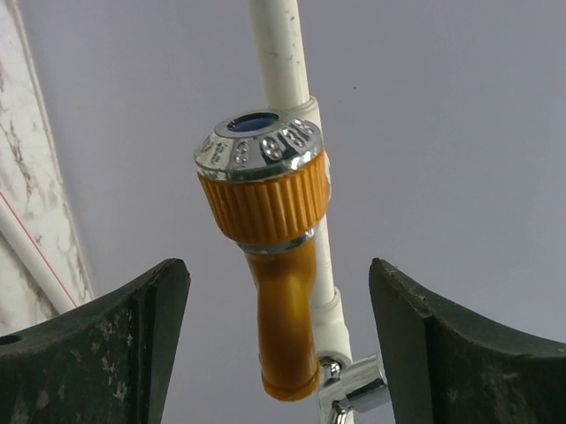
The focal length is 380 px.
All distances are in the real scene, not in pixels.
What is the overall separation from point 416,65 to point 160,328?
585 mm

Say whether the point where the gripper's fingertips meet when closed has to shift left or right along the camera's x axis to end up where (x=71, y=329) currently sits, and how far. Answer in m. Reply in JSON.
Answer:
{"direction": "left", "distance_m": 0.041}

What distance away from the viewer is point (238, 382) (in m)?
0.699

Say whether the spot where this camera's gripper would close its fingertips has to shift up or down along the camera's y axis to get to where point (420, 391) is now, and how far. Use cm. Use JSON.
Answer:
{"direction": "down", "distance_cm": 2.2}

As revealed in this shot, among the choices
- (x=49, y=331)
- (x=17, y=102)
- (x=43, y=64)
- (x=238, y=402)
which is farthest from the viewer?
(x=238, y=402)

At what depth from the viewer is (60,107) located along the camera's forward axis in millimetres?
617

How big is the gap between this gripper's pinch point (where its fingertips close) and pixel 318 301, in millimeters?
140

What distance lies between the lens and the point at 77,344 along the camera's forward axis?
0.073 meters

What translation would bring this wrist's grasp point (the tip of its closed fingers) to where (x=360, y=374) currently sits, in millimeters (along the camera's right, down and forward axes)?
(50, 82, 87)

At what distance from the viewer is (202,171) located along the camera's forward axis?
0.109 metres

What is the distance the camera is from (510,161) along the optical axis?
0.601 meters

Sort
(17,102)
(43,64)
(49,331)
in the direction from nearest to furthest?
(49,331) < (17,102) < (43,64)

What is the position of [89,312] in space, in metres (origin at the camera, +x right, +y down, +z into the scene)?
(-0.046, 0.024, 0.092)

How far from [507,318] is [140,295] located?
2.363 feet

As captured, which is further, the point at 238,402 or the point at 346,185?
the point at 238,402

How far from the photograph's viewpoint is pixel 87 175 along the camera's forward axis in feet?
2.085

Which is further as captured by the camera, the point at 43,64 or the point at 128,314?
the point at 43,64

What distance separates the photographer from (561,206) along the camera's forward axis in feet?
2.001

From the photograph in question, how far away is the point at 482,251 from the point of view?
0.634 metres

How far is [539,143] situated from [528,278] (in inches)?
8.93

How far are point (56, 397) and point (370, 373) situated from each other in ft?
0.659

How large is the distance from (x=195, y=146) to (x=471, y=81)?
444mm

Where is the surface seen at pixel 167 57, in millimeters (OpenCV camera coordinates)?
(-179, -239, 597)

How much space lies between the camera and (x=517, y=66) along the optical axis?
57.4cm

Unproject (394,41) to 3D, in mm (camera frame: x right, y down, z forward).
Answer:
(170, -259, 580)

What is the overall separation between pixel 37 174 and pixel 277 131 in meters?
0.591

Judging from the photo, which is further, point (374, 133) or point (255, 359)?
point (255, 359)
